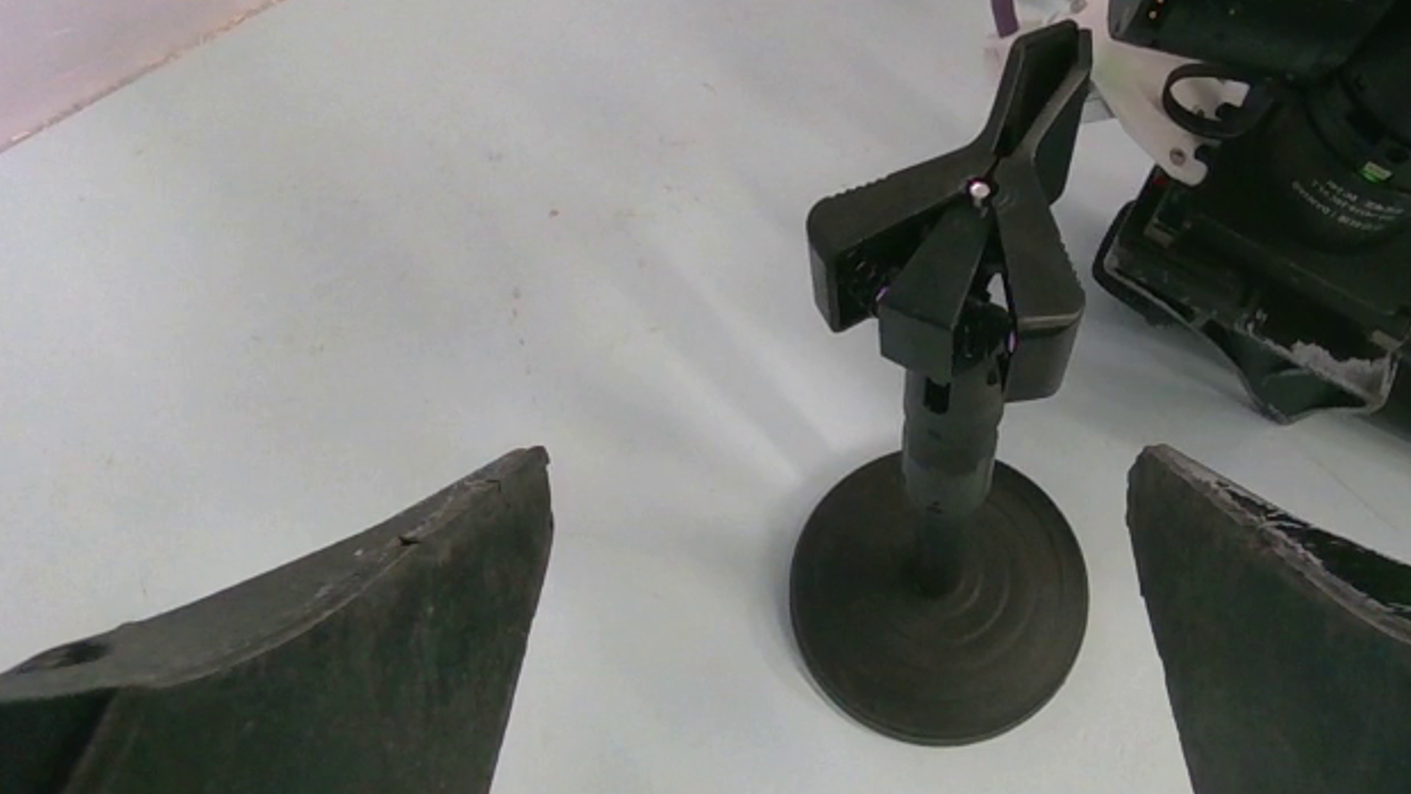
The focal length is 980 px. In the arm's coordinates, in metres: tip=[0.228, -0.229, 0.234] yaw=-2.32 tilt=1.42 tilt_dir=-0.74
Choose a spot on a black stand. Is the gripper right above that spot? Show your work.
Black stand: at (938, 588)
Spot straight below the gripper: (886, 742)
Offset right in the image ≈ 0.020 m
Offset up in the image ≈ 0.047 m
Image right, in the arm's axes = (cos(yaw), sin(yaw)) = (cos(-2.32), sin(-2.32)) = (-0.681, -0.732)
Image up, in the arm's axes = (-sin(yaw), cos(yaw)) = (0.732, -0.681)
Move = offset right × image right + offset up × image up = 0.020 × (-0.681, -0.732) + 0.047 × (0.732, -0.681) = (0.021, -0.047) m
Target = tip + move = (0.228, -0.229) + (0.021, -0.047) = (0.249, -0.276) m
Length of the move = √(0.021² + (-0.047)²) = 0.051 m
Lined up (within 0.02 m)? 0.051 ≥ 0.02, so no
